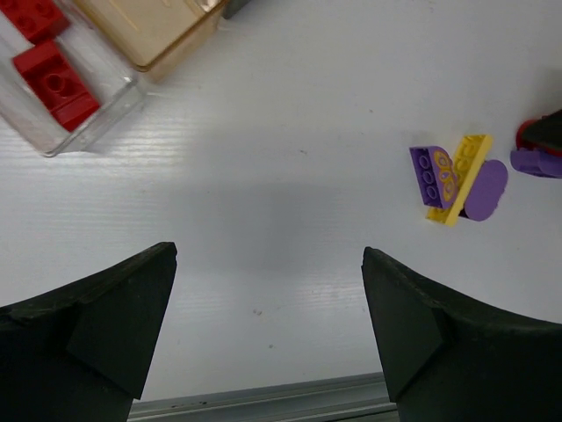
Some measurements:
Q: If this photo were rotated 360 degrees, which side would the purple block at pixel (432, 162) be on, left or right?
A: right
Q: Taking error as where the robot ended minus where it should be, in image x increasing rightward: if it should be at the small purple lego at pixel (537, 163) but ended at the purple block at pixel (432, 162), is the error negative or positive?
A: negative
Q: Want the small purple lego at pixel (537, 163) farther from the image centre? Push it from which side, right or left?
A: left
